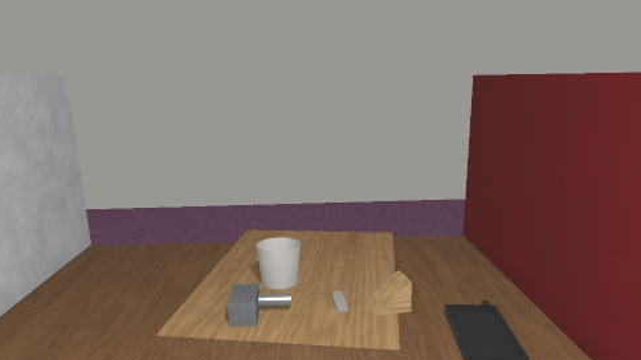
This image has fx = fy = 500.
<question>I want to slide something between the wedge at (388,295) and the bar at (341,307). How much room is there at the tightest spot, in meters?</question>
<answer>0.040 m</answer>
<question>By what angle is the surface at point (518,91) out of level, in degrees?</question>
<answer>90 deg</answer>
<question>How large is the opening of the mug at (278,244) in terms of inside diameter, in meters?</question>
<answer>0.094 m</answer>
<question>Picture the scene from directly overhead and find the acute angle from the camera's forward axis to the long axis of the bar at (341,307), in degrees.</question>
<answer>7 deg</answer>
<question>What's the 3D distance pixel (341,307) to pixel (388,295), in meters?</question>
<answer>0.096 m</answer>
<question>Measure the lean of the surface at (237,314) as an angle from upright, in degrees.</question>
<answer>0 deg</answer>
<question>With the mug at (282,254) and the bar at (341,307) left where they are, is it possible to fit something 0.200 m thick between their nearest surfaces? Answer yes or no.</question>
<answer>no</answer>
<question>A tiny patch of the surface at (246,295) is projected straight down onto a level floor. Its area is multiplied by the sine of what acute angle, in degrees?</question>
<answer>89 deg</answer>
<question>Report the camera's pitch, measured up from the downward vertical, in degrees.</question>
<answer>79 deg</answer>
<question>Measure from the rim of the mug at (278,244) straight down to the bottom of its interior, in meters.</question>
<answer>0.085 m</answer>
